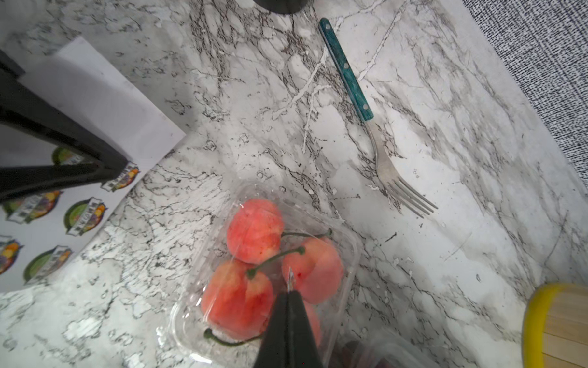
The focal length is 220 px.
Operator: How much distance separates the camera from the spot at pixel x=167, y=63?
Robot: 7.2 inches
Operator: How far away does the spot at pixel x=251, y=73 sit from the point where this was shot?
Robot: 8.2 inches
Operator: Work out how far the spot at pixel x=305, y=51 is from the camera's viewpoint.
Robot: 9.2 inches
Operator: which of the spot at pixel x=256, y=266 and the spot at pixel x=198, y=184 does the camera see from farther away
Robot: The spot at pixel x=198, y=184
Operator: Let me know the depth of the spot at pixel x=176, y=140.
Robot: 6.1 inches
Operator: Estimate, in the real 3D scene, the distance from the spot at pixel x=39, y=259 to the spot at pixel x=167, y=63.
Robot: 6.1 inches
